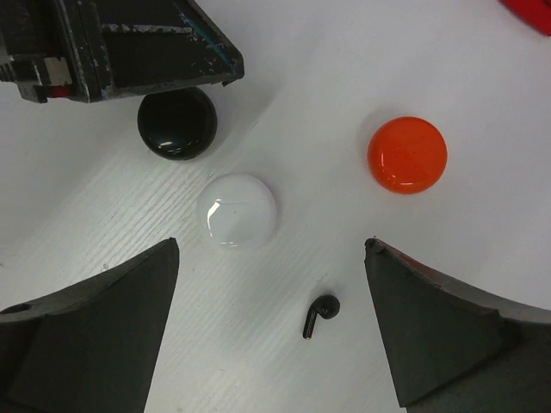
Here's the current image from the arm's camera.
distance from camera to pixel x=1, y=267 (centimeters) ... 21.5
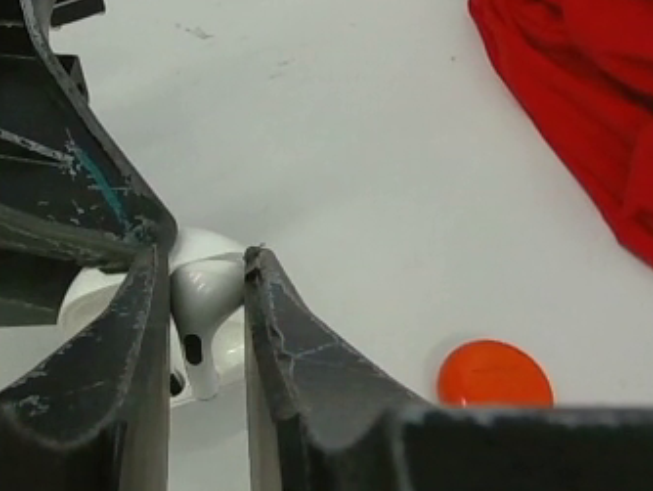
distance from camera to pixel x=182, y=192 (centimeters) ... 41.6
